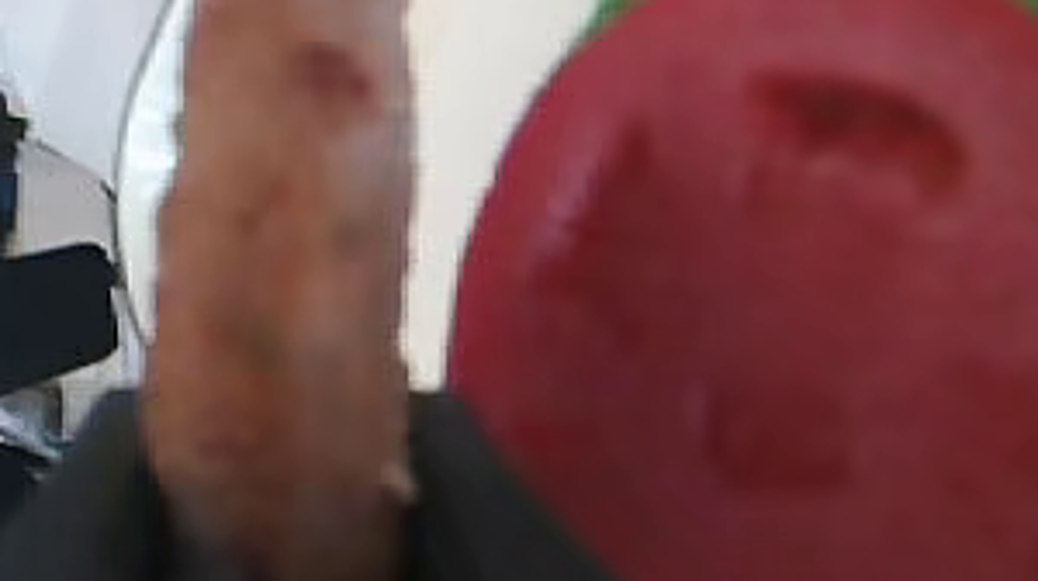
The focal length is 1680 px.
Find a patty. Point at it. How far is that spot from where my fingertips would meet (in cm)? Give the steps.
Where the fingertips would meet: pixel (273, 501), depth ≈ 12.2 cm
Patty: pixel (278, 281), depth ≈ 10.0 cm
Ahead = object depth - fingertip depth = 10.0 - 12.2 = -2.2 cm
Right of the fingertips ≈ 0.0 cm
Down from the fingertips ≈ -1.8 cm
Total distance = √(ahead² + right² + down²) = √((-2.2)² + 0.0² + (-1.8)²) = 2.8 cm
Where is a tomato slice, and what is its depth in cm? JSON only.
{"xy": [859, 451], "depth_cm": 13.6}
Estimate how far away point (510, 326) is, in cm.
17.2
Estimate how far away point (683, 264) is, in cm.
15.3
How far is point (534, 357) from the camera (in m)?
0.169
